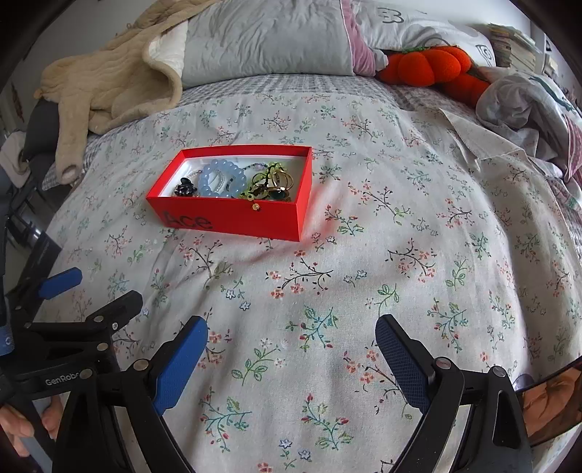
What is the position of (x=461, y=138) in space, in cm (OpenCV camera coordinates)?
(32.7, -22.8, 29.6)

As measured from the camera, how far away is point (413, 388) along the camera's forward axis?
0.064m

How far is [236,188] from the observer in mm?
219

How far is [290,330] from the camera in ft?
0.598

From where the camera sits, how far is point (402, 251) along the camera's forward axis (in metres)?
0.210

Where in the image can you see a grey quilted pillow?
[266,40]

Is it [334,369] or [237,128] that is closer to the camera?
[334,369]

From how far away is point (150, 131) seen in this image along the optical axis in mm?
418

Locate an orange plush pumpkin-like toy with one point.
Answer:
[429,66]

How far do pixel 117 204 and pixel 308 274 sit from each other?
35.7cm

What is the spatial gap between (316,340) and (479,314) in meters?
0.168

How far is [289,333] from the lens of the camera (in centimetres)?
18.1

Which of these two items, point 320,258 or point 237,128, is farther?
point 237,128

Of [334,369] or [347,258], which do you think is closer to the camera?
[334,369]

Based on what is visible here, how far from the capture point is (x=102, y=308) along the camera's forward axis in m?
0.100

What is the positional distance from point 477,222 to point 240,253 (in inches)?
11.57

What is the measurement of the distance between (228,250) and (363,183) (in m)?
0.181

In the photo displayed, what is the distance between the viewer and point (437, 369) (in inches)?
2.39

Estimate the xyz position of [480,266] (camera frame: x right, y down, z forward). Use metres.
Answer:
(0.209, 0.011, 0.184)

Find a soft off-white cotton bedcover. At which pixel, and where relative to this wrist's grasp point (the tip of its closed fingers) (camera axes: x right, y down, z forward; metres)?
[364,255], offset (0.070, -0.037, 0.084)
